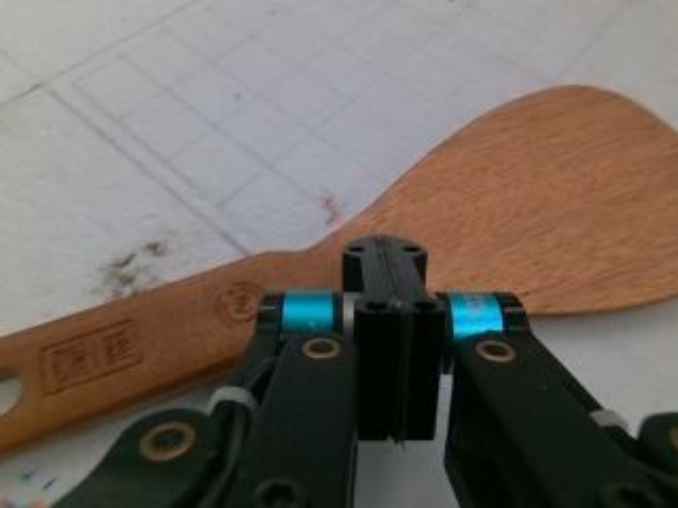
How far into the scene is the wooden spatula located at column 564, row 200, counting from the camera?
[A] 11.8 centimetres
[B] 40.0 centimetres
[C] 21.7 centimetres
[A]
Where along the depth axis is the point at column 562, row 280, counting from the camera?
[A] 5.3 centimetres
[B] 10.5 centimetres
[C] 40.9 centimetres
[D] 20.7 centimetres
[B]
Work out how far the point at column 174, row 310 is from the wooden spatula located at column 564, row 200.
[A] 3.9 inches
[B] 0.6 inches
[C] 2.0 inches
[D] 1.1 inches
[A]
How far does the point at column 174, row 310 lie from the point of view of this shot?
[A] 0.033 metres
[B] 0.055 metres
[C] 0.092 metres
[C]
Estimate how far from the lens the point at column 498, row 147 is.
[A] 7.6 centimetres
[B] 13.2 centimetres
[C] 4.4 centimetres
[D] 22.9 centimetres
[B]
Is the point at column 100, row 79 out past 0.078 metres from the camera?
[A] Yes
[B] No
[A]
